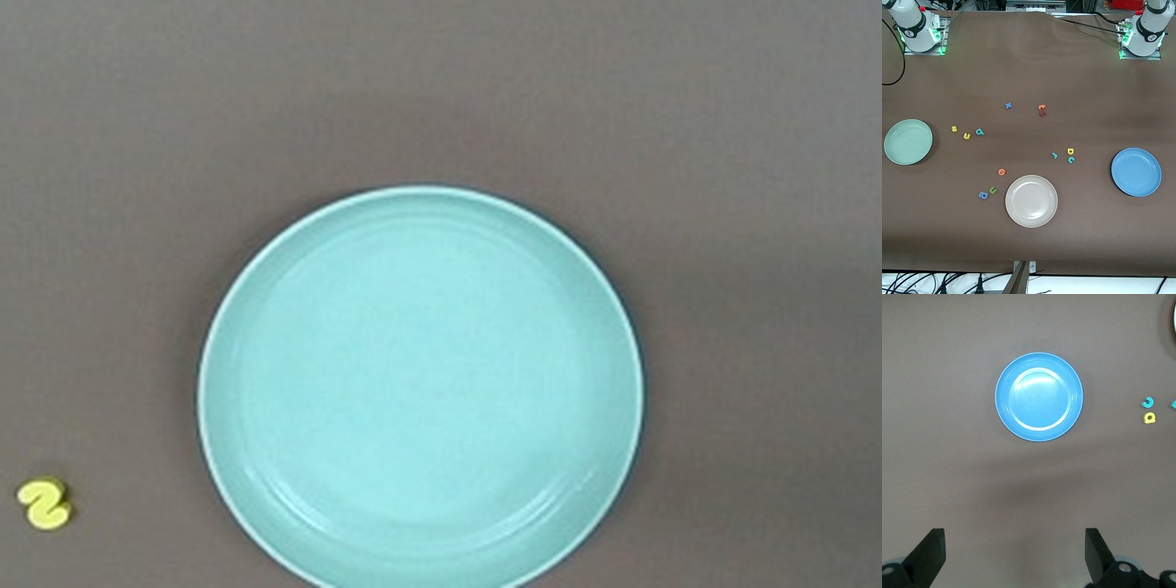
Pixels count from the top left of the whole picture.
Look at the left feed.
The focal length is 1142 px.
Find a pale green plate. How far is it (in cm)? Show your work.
Pixel: (424, 392)
Edges: (198, 398), (645, 398)
Apparent size = 645 - 198 = 447 px
Physical size ≈ 19.9 cm
Distance from the camera = focal length * physical size / apparent size = 1142 * 19.9 / 447 = 50.8 cm
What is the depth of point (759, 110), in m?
0.491
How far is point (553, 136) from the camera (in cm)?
49.4
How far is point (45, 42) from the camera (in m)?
0.481
